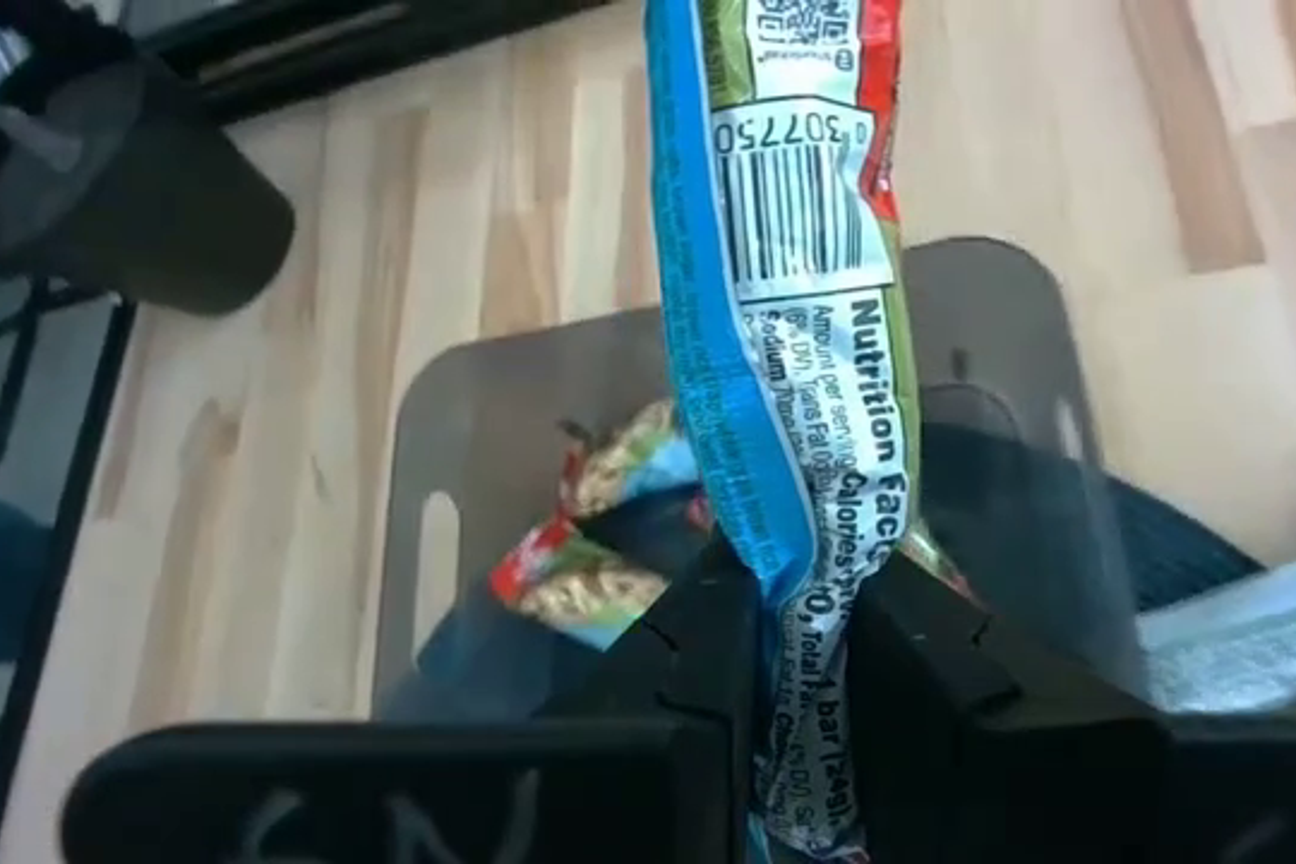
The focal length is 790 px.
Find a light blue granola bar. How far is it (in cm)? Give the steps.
Location: (774, 315)
Endpoints: (688, 435), (920, 423)
Apparent size = √((920 - 688)² + (435 - 423)²) = 232 px
True size ≈ 2.5 cm
Distance = focal length · true size / apparent size = 790 · 2.5 / 232 = 8.5 cm
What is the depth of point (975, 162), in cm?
30.0
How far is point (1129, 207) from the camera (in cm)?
27.5
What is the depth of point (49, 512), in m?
0.405
